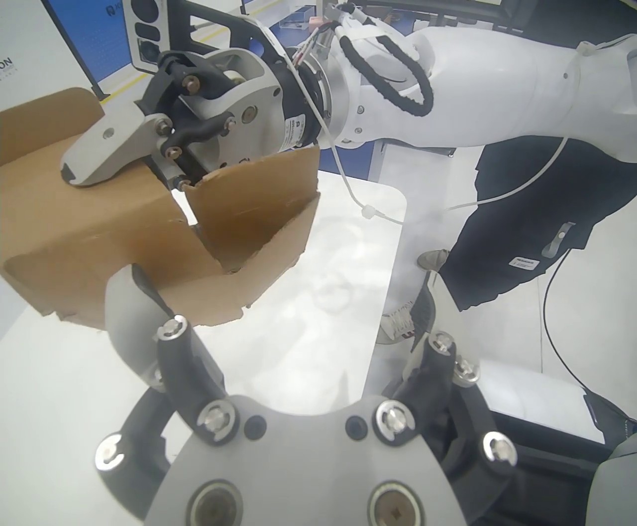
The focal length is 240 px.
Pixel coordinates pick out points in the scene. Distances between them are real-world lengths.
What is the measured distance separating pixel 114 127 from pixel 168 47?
0.098 meters

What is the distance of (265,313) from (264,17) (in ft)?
15.952

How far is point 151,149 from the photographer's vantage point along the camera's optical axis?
0.119 meters

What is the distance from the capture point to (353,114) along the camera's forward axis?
0.642 ft

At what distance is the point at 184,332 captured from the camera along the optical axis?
7.8 cm

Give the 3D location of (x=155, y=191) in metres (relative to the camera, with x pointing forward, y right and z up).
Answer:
(0.110, -0.073, 0.034)

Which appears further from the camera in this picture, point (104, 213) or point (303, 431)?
point (104, 213)

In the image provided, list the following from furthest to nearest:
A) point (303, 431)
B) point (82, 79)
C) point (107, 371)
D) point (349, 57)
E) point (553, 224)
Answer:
point (82, 79) → point (553, 224) → point (107, 371) → point (349, 57) → point (303, 431)

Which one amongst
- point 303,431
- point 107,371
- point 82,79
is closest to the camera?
point 303,431

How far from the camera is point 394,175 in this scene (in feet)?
5.135

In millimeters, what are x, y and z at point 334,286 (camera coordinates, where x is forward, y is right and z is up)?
(396, 41, -38)

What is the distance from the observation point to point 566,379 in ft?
2.896

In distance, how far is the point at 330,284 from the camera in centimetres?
39.8

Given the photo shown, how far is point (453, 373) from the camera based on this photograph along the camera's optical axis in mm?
77

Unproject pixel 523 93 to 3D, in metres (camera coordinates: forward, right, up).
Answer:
(0.204, 0.201, 0.158)

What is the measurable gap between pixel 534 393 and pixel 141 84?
3751mm

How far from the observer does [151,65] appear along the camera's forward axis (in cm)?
16.4

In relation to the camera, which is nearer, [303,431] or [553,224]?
[303,431]

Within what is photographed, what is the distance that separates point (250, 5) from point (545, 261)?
5.148 meters

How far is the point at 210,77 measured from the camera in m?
0.112

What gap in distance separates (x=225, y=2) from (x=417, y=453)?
16.297ft

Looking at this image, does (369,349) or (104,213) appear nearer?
(104,213)

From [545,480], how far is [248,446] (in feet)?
2.768
